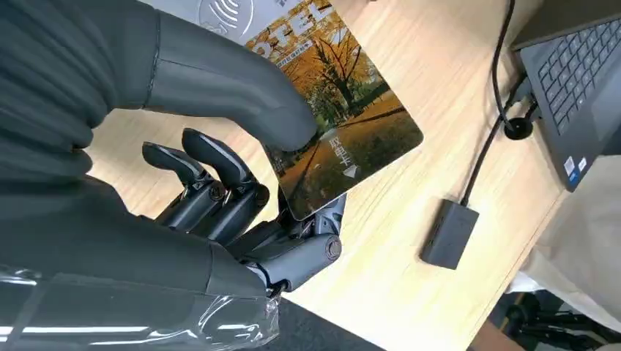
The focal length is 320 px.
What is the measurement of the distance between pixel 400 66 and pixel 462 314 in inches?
14.56

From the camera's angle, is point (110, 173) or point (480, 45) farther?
point (480, 45)

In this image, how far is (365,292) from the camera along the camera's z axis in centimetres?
32.9

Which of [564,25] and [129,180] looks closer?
[129,180]

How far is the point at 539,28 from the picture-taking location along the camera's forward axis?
29.5cm

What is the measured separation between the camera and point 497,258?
44.5 centimetres

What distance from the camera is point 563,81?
0.36m

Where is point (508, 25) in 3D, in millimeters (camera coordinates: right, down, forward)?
(196, -151, 310)

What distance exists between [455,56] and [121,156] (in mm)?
287

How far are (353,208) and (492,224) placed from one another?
0.24 meters

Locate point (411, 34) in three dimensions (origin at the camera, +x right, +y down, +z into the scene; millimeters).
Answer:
(82, -118, 259)

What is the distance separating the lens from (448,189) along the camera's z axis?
1.138 feet

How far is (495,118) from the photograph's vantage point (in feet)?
1.14

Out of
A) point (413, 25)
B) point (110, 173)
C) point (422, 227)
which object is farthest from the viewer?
point (422, 227)

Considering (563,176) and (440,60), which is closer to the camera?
(440,60)

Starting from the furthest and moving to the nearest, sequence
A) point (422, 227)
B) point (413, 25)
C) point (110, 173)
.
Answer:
point (422, 227)
point (413, 25)
point (110, 173)

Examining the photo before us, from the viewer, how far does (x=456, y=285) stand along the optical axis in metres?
0.42

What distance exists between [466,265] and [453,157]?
0.17m

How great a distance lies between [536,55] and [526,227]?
254 millimetres

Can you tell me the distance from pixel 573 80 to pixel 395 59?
26.0 cm

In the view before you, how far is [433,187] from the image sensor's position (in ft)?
1.09

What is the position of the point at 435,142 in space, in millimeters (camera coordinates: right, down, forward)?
(123, -35, 312)

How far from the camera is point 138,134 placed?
7.62 inches
